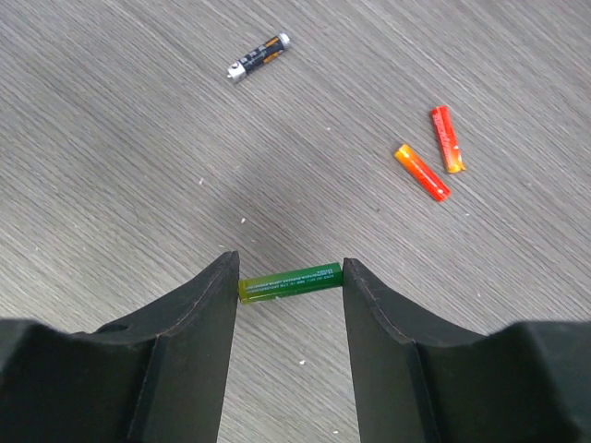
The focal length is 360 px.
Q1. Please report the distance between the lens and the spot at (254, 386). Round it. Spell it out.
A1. Nine inches

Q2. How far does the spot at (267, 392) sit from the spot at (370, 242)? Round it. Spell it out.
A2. Four inches

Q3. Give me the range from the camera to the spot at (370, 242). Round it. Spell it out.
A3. Nine inches

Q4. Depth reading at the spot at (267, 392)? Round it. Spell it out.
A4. Nine inches

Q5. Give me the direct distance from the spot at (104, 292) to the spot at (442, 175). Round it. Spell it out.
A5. Nine inches

